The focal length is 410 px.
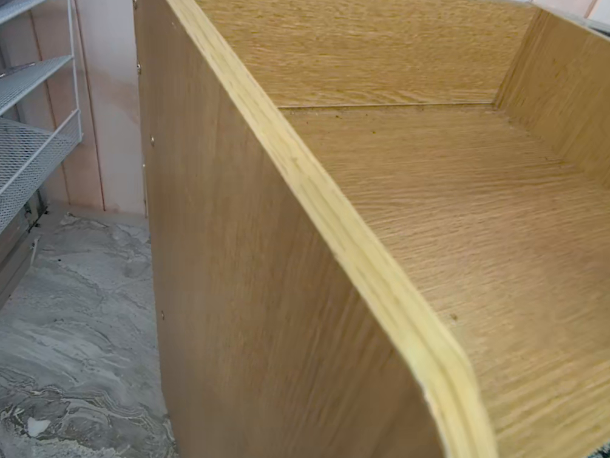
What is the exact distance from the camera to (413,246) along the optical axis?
208mm

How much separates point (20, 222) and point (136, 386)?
316 mm

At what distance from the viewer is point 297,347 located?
0.10m

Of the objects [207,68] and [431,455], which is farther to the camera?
[207,68]

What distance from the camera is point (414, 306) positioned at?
0.235ft

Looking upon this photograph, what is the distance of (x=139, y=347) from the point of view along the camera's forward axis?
0.49 metres

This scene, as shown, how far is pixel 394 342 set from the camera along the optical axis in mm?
65

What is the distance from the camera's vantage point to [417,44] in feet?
0.97

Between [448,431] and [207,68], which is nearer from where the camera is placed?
[448,431]

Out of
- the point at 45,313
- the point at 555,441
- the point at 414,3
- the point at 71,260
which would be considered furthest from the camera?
the point at 71,260

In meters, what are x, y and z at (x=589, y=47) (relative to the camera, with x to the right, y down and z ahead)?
(0.195, -0.116, 0.286)

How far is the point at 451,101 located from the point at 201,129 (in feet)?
0.84

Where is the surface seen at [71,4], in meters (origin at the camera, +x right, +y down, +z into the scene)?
(-0.250, -0.223, 0.457)

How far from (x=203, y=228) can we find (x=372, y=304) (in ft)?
0.36

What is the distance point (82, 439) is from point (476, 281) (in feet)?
1.35

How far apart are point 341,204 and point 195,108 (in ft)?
0.27

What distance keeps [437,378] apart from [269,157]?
61 millimetres

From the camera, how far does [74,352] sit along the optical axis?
472 millimetres

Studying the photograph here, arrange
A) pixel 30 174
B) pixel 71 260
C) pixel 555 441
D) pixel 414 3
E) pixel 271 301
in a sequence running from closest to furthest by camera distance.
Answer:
pixel 271 301
pixel 555 441
pixel 414 3
pixel 30 174
pixel 71 260

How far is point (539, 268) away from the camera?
213 mm

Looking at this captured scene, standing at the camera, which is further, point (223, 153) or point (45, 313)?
point (45, 313)

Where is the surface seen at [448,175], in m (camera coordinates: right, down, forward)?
(0.093, -0.031, 0.265)

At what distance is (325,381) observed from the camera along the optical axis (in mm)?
90
